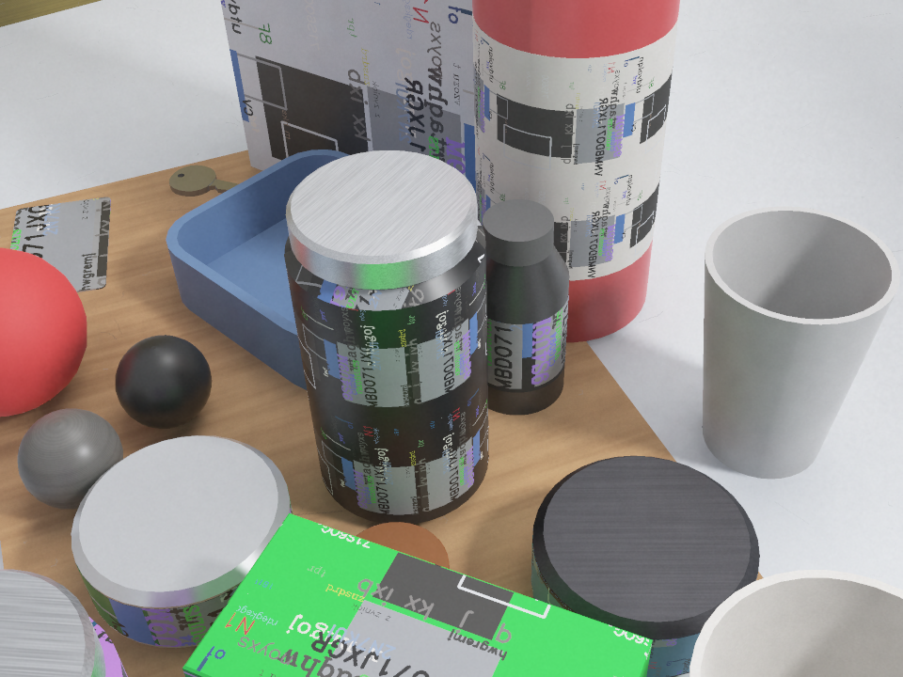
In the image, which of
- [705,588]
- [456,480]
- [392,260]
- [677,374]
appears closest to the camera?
[392,260]

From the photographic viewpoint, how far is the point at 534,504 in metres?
0.471

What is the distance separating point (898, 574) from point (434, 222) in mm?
237

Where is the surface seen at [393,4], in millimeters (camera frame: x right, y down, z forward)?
(-28, -161, 531)

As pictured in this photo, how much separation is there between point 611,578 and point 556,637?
0.068 meters

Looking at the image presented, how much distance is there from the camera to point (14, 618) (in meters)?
0.283

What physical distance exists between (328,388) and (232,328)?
0.481 feet

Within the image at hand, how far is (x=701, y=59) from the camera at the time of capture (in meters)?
0.754

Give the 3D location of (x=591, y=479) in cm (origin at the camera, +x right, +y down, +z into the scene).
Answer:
(5.5, 5.6, 43.5)

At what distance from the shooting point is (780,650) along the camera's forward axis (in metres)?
0.360

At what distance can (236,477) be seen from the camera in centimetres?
44.2

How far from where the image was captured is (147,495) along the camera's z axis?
0.436 meters

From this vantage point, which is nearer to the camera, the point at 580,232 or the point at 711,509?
the point at 711,509

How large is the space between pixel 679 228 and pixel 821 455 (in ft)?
0.567

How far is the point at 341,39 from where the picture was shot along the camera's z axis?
0.564 metres

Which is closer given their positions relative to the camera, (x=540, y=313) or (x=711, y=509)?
(x=711, y=509)

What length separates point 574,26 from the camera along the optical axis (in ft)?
1.416

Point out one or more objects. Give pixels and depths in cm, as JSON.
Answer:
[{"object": "cup", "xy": [778, 357], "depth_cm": 42.2}, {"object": "ball", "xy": [163, 382], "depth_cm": 48.2}]
